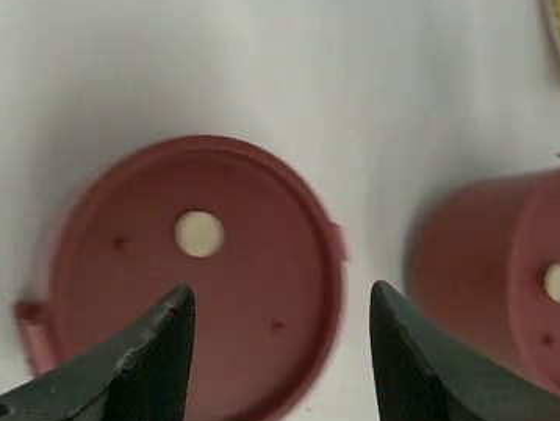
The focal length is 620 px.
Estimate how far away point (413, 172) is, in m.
0.430
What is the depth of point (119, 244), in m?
0.270
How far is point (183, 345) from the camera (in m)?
0.133
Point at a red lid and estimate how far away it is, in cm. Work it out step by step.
Pixel: (208, 213)
Opposite edges: (68, 215), (326, 356)
Size in the image = √((326 − 68)² + (356 − 215)²) = 294 px
True size ≈ 14.2 cm
Distance from the camera = focal length × true size / size in the image = 620 × 14.2 / 294 = 29.9 cm
